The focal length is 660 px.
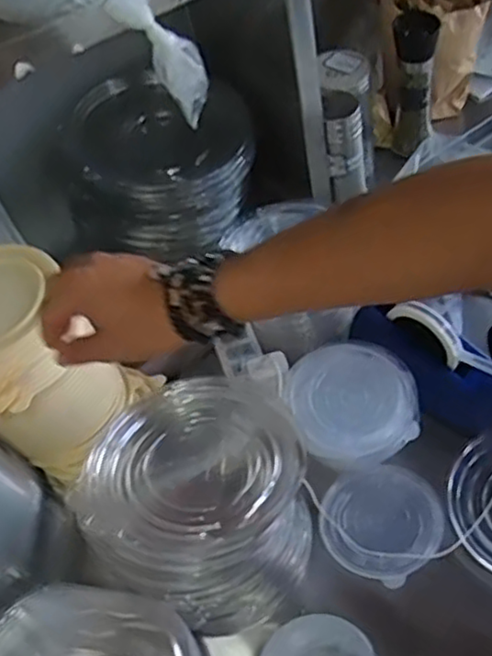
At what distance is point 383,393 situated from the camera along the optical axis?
72.4 cm

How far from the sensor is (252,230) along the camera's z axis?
0.860m

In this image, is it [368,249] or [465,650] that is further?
[465,650]

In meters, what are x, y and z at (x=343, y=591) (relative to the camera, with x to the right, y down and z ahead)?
(0.122, 0.331, 0.790)

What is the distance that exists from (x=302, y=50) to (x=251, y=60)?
9.9cm

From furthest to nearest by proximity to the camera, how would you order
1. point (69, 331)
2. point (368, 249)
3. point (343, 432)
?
point (343, 432)
point (69, 331)
point (368, 249)

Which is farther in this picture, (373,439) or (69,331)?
(373,439)

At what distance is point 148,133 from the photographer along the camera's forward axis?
2.875 feet

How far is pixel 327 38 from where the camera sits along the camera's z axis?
1.156m

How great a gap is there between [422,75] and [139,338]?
25.18 inches

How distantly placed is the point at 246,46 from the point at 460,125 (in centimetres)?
43.1

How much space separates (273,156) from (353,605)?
1.960 ft

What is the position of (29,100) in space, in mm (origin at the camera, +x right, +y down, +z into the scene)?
(-240, -255, 851)

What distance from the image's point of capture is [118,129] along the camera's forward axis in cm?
87.4

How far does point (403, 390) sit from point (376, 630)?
0.314m

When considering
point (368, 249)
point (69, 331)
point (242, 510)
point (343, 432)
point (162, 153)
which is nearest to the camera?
point (368, 249)

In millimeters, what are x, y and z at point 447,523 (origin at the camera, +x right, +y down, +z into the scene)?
(229, 224, 711)

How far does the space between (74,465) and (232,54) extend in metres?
0.519

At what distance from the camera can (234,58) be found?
85.7 cm

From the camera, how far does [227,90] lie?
87.3 cm

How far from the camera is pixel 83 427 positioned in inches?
30.29

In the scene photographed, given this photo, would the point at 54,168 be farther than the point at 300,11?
Yes

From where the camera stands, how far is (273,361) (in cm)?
76.9
